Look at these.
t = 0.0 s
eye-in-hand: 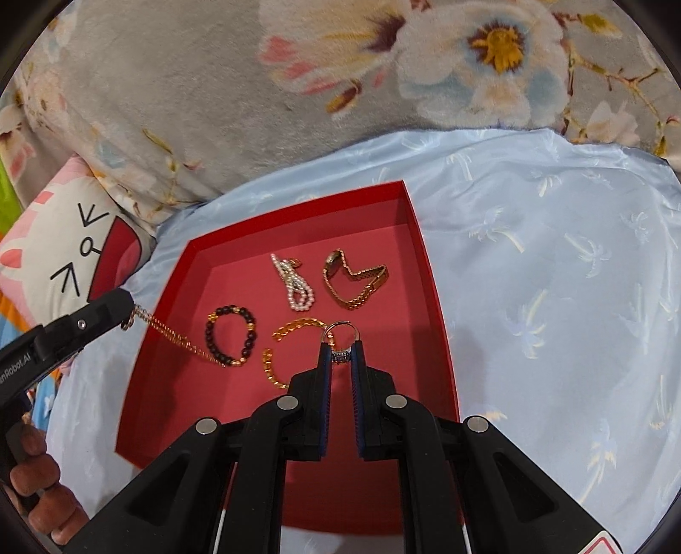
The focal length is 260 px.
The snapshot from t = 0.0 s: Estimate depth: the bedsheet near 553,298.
14.8 centimeters
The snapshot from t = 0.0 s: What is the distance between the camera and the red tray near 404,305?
19.2 centimeters
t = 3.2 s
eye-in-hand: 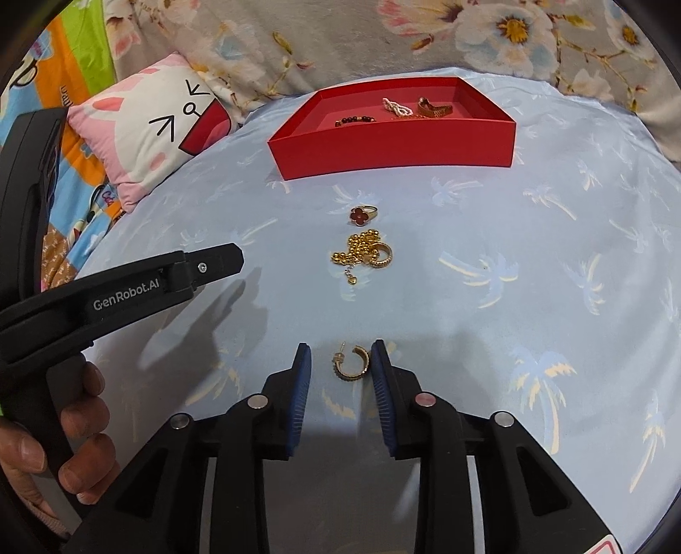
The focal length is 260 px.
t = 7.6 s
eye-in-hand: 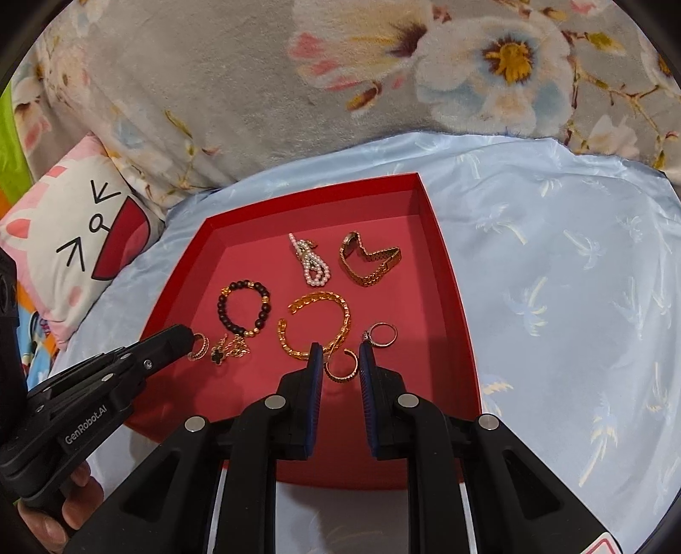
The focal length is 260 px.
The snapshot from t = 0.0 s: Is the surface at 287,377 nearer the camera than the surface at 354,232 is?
yes
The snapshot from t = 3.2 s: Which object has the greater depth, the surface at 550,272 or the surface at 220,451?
the surface at 550,272
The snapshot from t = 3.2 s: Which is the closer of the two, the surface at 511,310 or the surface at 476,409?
the surface at 476,409
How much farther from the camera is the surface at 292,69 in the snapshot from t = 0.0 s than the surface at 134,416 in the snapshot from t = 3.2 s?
9.2 centimeters
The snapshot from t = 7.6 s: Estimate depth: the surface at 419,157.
28.8 centimeters
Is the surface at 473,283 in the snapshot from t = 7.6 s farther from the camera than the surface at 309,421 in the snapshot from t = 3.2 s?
yes
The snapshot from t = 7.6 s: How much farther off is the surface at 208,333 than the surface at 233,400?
4.8 centimeters
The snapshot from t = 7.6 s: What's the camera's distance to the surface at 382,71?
23.4 centimeters
